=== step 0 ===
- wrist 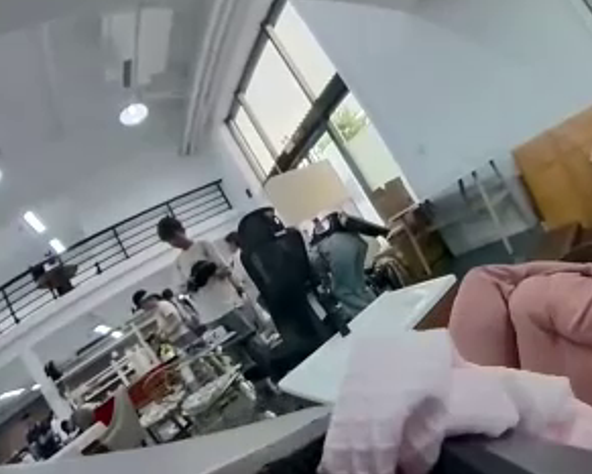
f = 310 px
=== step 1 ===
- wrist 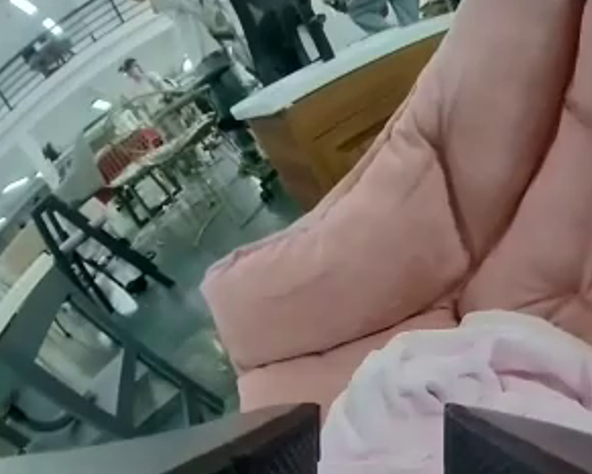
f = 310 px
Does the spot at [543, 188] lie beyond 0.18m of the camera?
Yes

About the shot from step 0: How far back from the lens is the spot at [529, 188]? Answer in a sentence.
The camera is 2.12m from the spot at [529, 188].

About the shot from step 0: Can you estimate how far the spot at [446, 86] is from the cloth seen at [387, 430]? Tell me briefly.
About 3.12m, straight-line.

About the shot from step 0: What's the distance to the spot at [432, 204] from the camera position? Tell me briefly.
Depth: 2.89m.

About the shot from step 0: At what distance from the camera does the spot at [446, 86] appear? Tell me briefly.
About 2.48m from the camera.

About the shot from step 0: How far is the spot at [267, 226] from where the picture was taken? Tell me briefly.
Depth: 1.60m.

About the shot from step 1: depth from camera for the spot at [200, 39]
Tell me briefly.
Approximately 1.96m.

